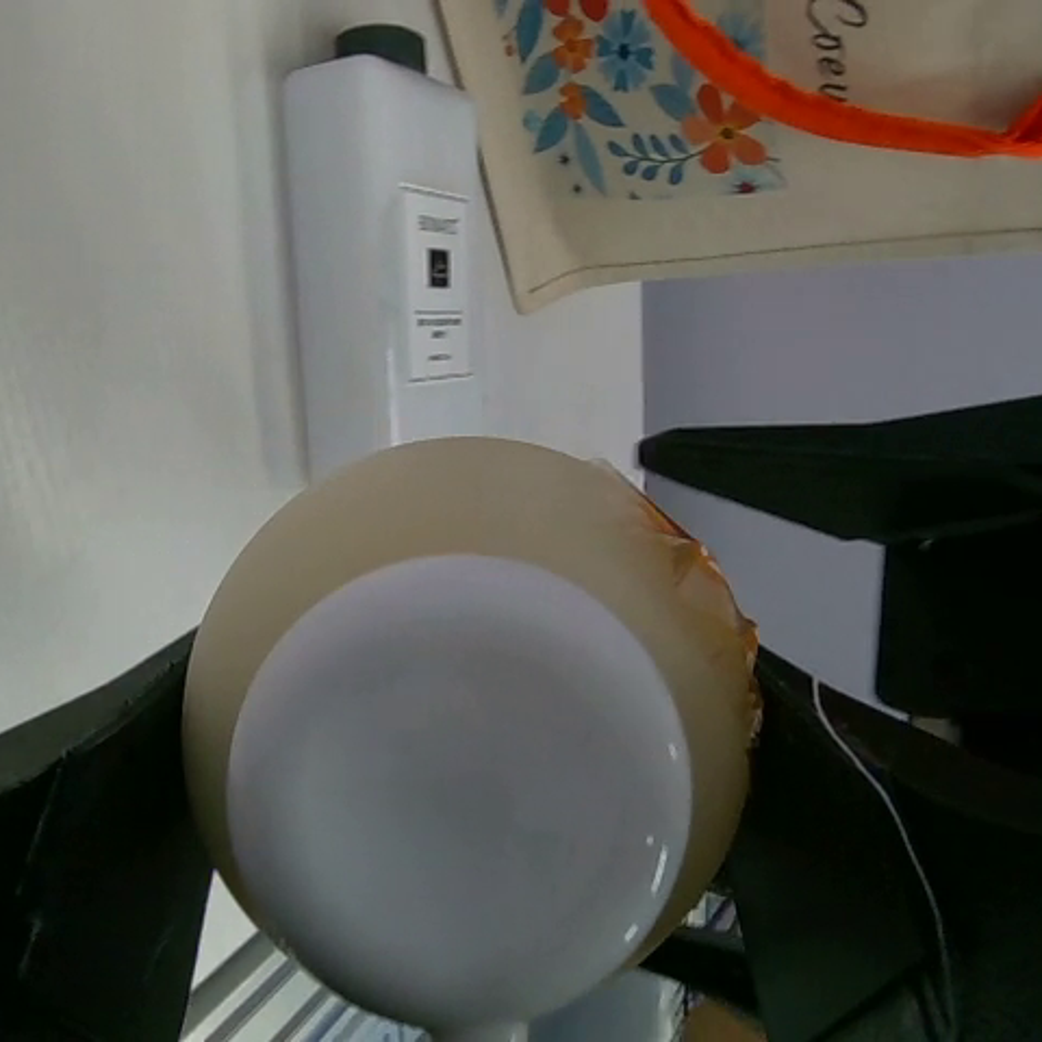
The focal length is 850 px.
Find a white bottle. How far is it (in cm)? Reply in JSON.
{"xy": [378, 135], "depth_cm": 30.2}
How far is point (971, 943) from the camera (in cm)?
6.6
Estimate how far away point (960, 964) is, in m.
0.068
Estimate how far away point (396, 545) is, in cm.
10.0
